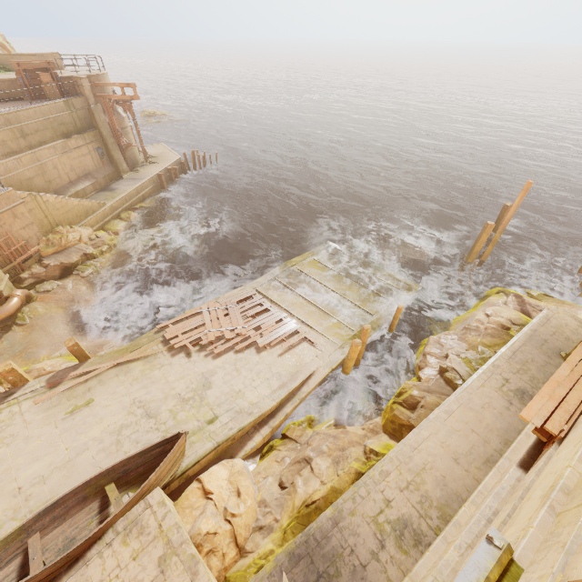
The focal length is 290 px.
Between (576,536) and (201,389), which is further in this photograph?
(201,389)

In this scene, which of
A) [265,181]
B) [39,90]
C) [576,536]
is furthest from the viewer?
[265,181]

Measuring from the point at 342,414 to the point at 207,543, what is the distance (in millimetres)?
6149

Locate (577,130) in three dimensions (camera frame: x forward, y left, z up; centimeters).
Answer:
(4988, -4917, 2751)

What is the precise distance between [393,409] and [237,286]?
11.1 m

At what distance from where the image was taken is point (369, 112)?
60094 millimetres

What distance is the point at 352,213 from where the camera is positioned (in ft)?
84.7

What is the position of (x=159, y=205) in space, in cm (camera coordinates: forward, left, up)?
(2592, 1171, 766)

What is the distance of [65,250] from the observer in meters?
17.5

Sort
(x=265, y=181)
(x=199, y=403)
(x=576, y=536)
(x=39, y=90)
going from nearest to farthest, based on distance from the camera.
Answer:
(x=576, y=536) → (x=199, y=403) → (x=39, y=90) → (x=265, y=181)

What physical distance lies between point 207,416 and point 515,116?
78051mm

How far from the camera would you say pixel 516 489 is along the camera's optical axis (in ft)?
18.7

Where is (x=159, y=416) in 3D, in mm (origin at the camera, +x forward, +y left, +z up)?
(9602, 4336, -4126)

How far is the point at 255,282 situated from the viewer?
16.8 metres

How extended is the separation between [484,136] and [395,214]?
113 feet

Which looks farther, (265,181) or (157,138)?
(157,138)

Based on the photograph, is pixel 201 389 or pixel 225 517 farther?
pixel 201 389

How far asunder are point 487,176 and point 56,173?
40669mm

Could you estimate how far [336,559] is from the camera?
5.91 m

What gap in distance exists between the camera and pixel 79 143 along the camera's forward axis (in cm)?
2128

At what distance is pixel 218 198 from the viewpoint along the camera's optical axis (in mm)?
27844

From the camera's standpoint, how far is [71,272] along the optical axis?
56.1ft

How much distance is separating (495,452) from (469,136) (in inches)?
2093
